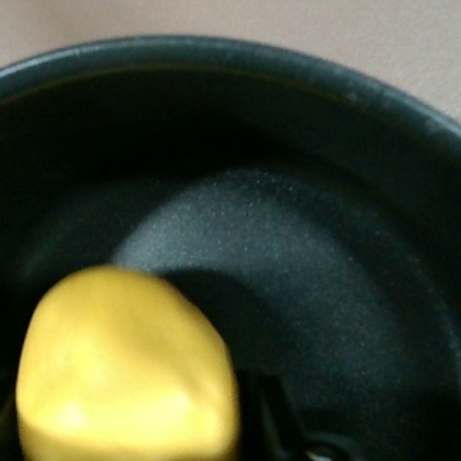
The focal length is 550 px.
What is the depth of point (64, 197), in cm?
15.9
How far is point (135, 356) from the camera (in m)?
0.125
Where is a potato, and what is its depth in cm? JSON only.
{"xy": [125, 403], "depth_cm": 11.9}
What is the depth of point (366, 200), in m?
0.155
